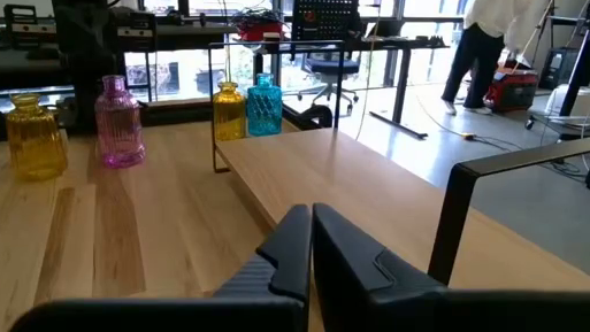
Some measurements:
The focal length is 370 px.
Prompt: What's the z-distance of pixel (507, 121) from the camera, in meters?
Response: 3.883 m

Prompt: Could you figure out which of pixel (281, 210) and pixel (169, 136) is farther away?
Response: pixel (169, 136)

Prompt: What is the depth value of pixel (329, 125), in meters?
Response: 0.758 m

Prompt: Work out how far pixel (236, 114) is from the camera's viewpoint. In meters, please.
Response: 0.642 m

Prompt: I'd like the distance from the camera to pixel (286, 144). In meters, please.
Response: 0.532 m

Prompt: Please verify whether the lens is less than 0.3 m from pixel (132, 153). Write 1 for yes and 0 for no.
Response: 0

